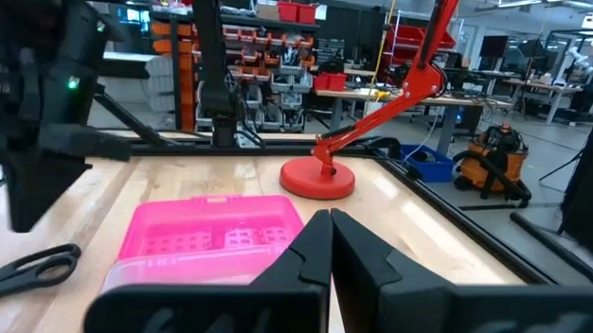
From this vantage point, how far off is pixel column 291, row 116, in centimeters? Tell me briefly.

The estimated depth of pixel column 291, row 116 from the camera is 218.4 cm.

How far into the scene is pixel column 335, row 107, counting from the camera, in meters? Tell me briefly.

The depth of pixel column 335, row 107 is 2.360 m.

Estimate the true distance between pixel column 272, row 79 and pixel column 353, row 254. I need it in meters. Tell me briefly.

The estimated distance from pixel column 353, row 254 to pixel column 272, row 79 is 2.046 m.

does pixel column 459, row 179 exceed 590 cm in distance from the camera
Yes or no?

No

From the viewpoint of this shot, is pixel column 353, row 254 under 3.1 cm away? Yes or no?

No

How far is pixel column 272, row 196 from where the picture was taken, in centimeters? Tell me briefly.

Looking through the camera, pixel column 272, row 196 is about 46.1 cm away.

